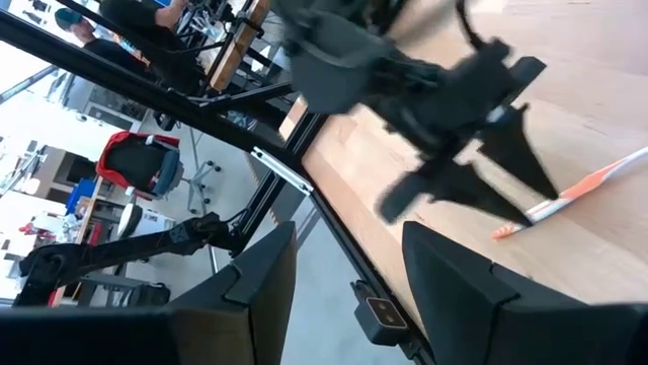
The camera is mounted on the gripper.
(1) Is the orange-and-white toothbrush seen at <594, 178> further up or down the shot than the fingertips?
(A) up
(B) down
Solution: (A) up
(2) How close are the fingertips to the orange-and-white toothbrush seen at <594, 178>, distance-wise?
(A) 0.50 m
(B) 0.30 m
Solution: (B) 0.30 m
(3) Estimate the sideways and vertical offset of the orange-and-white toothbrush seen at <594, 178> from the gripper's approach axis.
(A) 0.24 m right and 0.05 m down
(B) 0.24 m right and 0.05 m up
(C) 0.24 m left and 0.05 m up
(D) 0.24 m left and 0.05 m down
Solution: (A) 0.24 m right and 0.05 m down
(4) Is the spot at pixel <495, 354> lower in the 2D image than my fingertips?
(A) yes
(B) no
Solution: (A) yes
